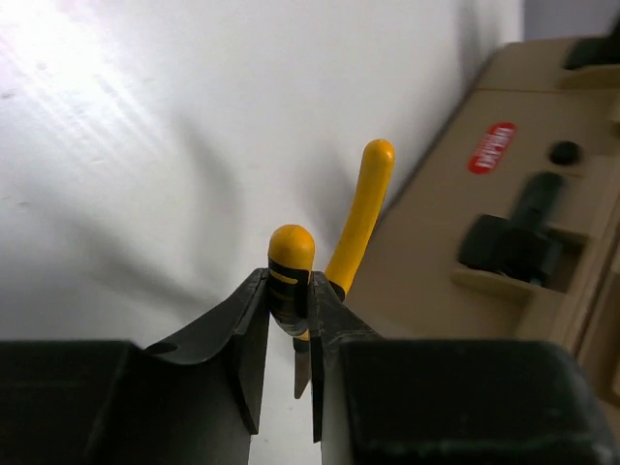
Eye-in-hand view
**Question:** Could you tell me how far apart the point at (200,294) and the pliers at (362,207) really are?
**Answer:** 118 mm

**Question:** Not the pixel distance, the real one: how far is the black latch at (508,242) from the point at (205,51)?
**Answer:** 229 mm

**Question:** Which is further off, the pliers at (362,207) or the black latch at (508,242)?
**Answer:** the black latch

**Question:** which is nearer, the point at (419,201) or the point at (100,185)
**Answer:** the point at (100,185)

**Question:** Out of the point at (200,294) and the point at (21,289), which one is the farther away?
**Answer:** the point at (200,294)

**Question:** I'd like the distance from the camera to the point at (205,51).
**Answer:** 194 mm

